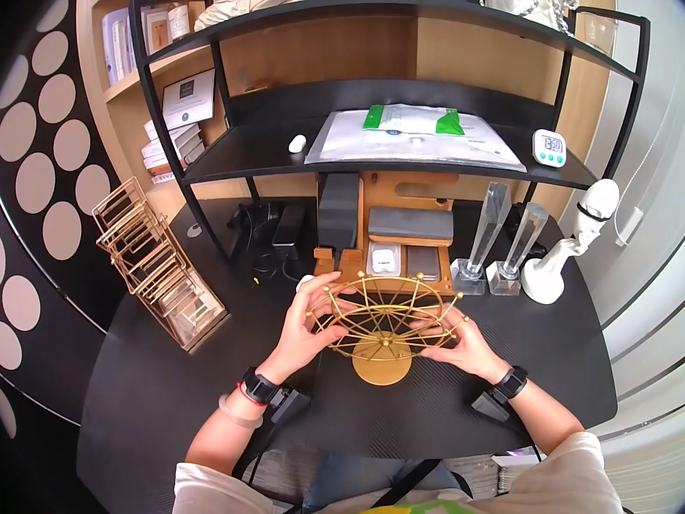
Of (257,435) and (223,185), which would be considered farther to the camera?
(223,185)

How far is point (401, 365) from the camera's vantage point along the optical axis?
1.267ft

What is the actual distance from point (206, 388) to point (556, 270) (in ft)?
2.428

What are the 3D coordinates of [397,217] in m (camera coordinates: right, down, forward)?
(0.103, -0.074, 0.483)

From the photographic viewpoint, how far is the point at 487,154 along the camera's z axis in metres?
0.323

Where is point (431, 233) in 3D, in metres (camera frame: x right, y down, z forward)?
(0.164, -0.044, 0.466)

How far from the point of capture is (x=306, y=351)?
0.303 m

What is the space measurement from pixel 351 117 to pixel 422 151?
190 millimetres

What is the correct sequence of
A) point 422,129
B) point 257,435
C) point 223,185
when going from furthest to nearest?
point 223,185, point 422,129, point 257,435

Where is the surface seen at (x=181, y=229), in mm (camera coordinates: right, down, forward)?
(-484, -79, 676)

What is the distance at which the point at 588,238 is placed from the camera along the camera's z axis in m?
0.303

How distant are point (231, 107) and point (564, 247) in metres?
0.779

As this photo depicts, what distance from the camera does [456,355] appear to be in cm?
31.4

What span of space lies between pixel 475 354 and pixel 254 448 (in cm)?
35.9

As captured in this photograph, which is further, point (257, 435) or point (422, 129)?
point (422, 129)

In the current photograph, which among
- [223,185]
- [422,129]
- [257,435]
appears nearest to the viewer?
[257,435]

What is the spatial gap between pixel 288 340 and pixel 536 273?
48.7 centimetres

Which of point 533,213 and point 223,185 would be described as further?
point 223,185

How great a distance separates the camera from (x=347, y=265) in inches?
20.36

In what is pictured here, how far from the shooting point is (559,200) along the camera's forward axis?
62.1 centimetres

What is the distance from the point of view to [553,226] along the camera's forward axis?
22.42 inches

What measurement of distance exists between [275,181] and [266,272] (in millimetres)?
358

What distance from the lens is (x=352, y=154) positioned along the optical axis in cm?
34.7
